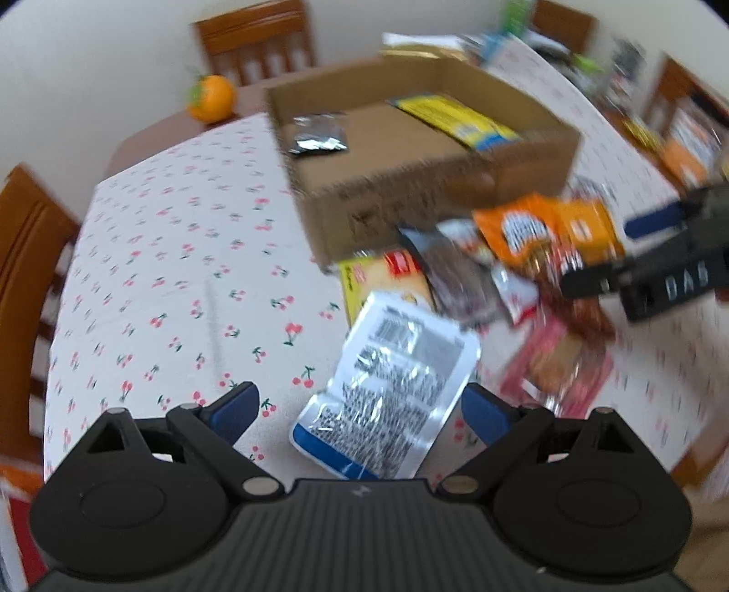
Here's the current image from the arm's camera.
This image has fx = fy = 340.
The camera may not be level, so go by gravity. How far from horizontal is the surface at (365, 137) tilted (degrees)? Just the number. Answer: 2
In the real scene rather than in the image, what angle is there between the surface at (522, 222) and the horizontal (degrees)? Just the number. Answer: 6
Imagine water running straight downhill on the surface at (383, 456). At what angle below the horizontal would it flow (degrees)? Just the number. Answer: 19
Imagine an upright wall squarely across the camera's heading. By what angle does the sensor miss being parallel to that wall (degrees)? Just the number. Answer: 56
